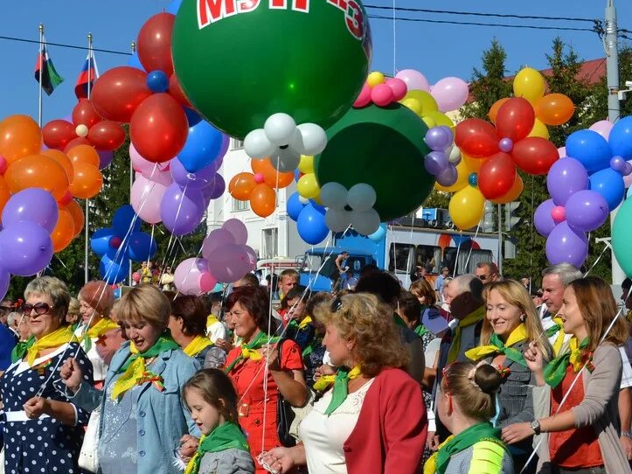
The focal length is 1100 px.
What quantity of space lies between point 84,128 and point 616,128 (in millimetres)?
4508

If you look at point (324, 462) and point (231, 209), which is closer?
point (324, 462)

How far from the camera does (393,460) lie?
3.97 m

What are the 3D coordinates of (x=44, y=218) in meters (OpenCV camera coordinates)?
(-2.09, -0.15, 8.45)

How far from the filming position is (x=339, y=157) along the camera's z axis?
787 centimetres

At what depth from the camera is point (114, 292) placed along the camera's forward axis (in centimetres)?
837

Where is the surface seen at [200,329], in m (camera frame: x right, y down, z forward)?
(-0.70, 0.56, 6.69)

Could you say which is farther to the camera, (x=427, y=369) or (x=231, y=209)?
(x=231, y=209)

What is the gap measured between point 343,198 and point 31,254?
7.63 ft

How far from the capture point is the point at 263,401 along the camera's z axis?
6.04 metres

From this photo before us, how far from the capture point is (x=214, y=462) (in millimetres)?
4844

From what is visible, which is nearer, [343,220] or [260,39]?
[260,39]

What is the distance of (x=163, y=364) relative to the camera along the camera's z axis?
5338 millimetres

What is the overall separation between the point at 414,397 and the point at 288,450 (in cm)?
75

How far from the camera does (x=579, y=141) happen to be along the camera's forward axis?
899 centimetres

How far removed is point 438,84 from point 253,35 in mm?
4545

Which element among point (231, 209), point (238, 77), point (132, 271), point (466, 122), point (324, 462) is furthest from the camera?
point (231, 209)

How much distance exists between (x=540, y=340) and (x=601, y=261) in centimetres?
2060

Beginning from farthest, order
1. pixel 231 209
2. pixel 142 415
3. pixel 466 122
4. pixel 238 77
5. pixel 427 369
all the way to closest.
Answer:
pixel 231 209 > pixel 466 122 > pixel 427 369 > pixel 238 77 > pixel 142 415

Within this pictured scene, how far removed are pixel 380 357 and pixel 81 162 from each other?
231 inches

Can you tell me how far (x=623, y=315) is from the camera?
17.2 ft

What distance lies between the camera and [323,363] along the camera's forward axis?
22.1 feet

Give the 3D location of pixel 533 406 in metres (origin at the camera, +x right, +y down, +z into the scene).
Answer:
(1.03, 0.80, 5.23)
